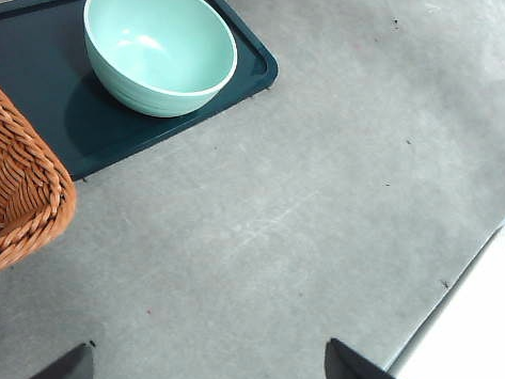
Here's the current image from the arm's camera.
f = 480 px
Input: the depth at the dark tray at (28, 41)?
Output: 15.6 in
Input: The dark tray at (28, 41) - up or down from the gripper axis in the wrist image?
Output: up
Input: What is the lateral distance, with direction, from the gripper tips to the dark tray at (28, 41)?
Output: left: 5.9 in
